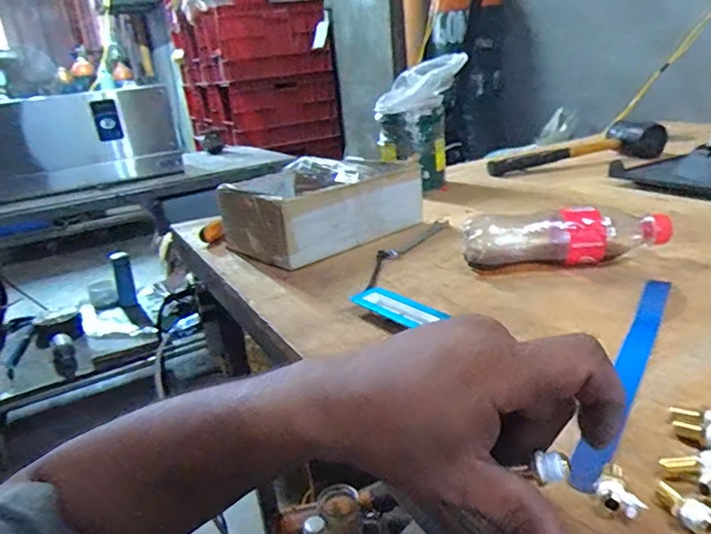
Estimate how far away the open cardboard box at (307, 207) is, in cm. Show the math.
Opposite edges: (224, 239), (420, 172)
True size: about 26.6 cm
Size in the image = sqrt((420 - 224)^2 + (239 - 172)^2) = 207 px
Focal length: about 540 px
Depth = focal length * true size / size in the image = 540 * 26.6 / 207 = 69.4 cm
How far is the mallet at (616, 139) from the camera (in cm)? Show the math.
Opposite edges: (488, 161), (667, 139)
True size: about 31.9 cm
Size in the image = sqrt((667 - 488)^2 + (161 - 139)^2) = 180 px
Depth = focal length * true size / size in the image = 540 * 31.9 / 180 = 95.7 cm
